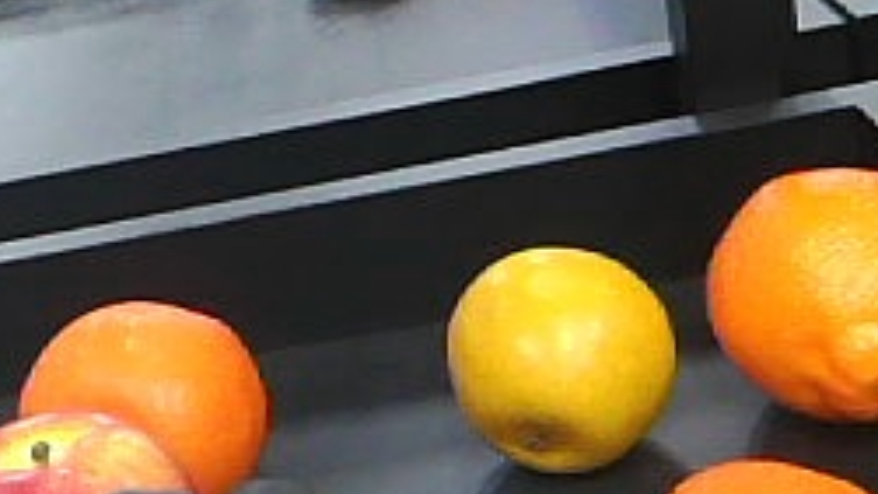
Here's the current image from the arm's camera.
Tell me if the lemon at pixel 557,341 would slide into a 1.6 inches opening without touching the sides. No.
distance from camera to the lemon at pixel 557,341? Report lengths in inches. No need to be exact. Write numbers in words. Twenty-four inches.
